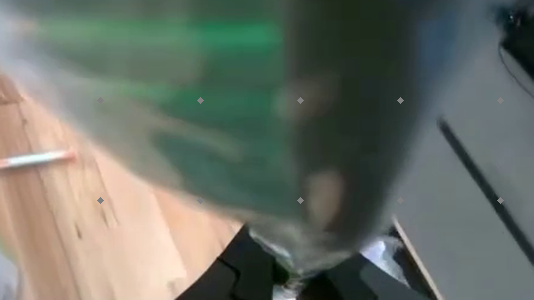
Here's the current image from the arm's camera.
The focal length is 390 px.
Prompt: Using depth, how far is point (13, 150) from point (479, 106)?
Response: Somewhere around 2.29 metres.

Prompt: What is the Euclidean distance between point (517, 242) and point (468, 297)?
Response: ~0.44 metres

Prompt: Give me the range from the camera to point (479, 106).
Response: Its depth is about 2.18 metres.

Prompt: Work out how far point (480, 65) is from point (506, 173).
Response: That's roughly 0.72 metres.

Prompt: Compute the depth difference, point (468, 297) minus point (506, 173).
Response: I'd say -0.44 metres.

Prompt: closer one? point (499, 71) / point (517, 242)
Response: I'd say point (517, 242).

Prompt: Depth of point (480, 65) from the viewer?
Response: Around 2.37 metres.

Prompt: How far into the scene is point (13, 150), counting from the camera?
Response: Approximately 0.37 metres.

